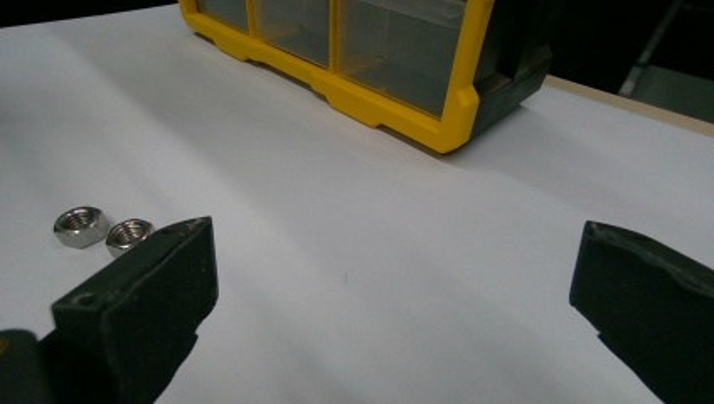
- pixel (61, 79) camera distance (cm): 35.2
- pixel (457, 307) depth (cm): 18.1
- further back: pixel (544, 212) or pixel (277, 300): pixel (544, 212)
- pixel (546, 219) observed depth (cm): 23.2
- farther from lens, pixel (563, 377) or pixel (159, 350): pixel (563, 377)
